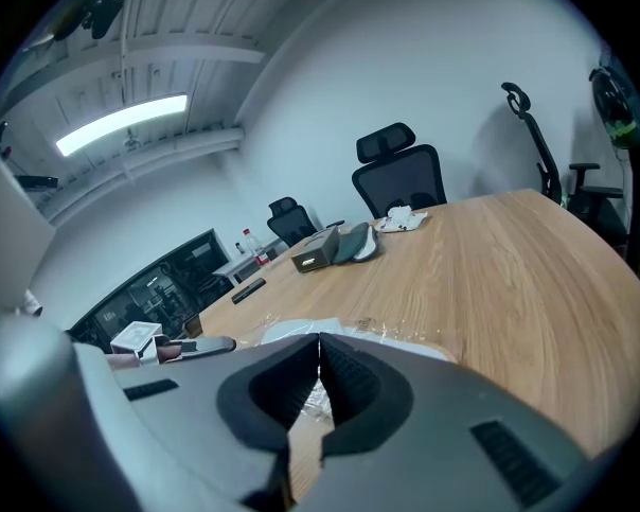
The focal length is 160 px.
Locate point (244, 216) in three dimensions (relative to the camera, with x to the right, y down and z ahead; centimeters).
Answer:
(-134.4, -70.1, 264.7)

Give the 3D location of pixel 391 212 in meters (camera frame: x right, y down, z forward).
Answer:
(0.252, -0.153, 0.529)

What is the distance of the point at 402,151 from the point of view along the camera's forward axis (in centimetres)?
80.1

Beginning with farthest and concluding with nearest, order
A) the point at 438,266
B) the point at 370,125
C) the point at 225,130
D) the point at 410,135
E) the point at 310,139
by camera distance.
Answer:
the point at 225,130, the point at 310,139, the point at 370,125, the point at 410,135, the point at 438,266

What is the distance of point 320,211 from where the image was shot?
1917 mm

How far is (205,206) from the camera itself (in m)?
2.222

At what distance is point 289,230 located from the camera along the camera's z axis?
1.741 m

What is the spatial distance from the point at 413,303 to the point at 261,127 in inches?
99.85

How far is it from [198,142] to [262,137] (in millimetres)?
913

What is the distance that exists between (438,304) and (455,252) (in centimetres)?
14.6

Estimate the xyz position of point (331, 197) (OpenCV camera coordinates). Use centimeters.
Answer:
(12.5, -65.2, 173.0)

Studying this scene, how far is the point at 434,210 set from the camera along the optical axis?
50.3 centimetres

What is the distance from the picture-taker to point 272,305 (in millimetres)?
424

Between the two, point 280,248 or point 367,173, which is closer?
point 367,173

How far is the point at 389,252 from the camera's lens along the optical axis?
39.8cm

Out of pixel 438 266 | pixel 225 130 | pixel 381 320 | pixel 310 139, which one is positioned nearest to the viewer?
pixel 381 320

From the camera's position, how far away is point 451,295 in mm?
194

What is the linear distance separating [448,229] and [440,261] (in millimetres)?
152

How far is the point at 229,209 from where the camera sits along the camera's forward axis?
248.4 centimetres

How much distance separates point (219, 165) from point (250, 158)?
0.718 meters

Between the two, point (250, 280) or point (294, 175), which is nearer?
point (250, 280)

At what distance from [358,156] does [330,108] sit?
0.835 metres

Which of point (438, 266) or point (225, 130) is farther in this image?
point (225, 130)
